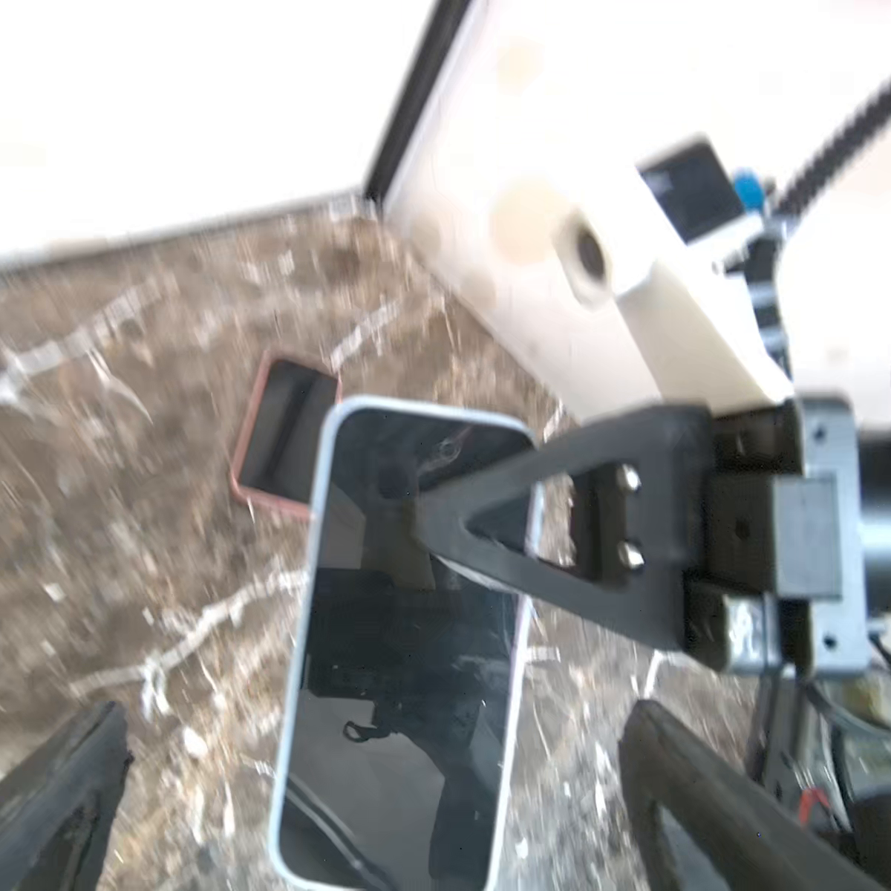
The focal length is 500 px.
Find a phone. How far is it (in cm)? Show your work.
Pixel: (410, 641)
Edges: (297, 636), (523, 665)
Size in the image = √((523 - 297)² + (665 - 636)²) = 228 px
Physical size ≈ 7.4 cm
Distance = focal length · physical size / size in the image = 500 · 7.4 / 228 = 16.2 cm
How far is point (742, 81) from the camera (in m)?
0.462
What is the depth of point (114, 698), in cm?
29.5
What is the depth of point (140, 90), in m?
0.429
